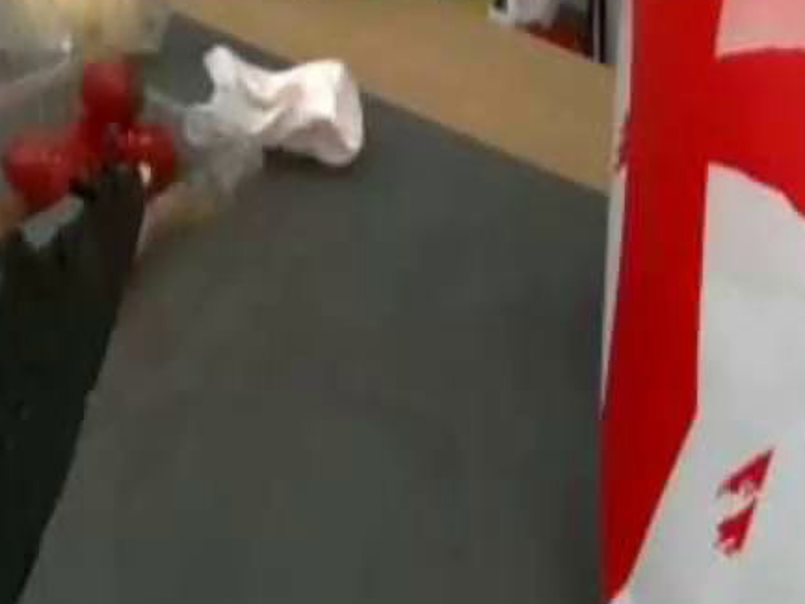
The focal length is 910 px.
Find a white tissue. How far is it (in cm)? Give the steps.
Pixel: (302, 110)
Edges: (212, 93), (361, 117)
Span in the image = sqrt((361 - 212)^2 + (117 - 93)^2) = 151 px
True span ≈ 8.4 cm
Depth = focal length * true span / span in the image = 910 * 8.4 / 151 = 50.6 cm
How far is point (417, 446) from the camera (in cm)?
34.2
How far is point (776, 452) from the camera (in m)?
0.22
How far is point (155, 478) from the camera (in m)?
0.29
